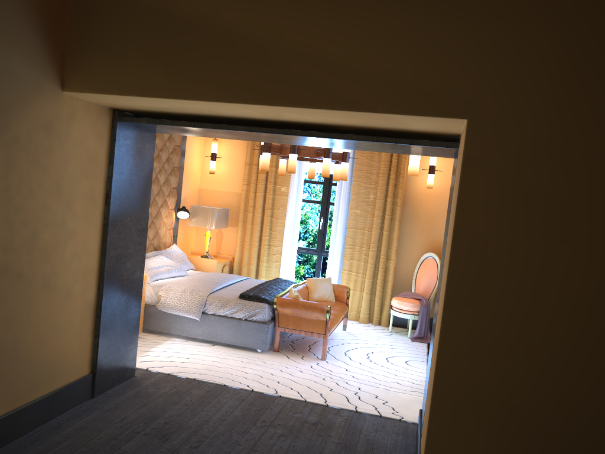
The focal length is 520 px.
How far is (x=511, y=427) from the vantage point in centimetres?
279

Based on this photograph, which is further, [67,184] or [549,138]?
[67,184]

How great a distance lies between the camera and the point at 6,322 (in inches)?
123

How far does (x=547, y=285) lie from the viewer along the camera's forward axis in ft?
8.93

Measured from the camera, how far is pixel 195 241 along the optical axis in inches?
329

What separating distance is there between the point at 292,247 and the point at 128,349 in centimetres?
382

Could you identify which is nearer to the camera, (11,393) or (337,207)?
(11,393)

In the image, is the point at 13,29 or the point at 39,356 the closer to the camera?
the point at 13,29

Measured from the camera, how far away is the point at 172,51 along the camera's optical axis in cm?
315

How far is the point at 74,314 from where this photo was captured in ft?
12.2

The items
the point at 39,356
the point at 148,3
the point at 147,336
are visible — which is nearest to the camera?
the point at 148,3

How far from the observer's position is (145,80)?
10.5 ft

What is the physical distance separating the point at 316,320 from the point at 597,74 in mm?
3669

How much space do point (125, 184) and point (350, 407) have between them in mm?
2567

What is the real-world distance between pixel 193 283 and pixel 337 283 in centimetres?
242

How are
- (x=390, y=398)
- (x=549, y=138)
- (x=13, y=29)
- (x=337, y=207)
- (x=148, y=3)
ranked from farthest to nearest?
1. (x=337, y=207)
2. (x=390, y=398)
3. (x=148, y=3)
4. (x=13, y=29)
5. (x=549, y=138)

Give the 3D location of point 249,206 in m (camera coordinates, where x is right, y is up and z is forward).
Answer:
(-0.80, 0.47, 7.89)

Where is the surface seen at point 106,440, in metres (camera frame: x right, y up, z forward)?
(-1.27, -1.31, 3.40)

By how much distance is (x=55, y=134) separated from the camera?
3316 millimetres

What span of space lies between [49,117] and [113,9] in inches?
30.6

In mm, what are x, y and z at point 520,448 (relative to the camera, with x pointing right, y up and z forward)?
(1162, -1119, 2788)

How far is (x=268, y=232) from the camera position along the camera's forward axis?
7.87 meters

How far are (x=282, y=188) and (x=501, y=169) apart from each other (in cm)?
527
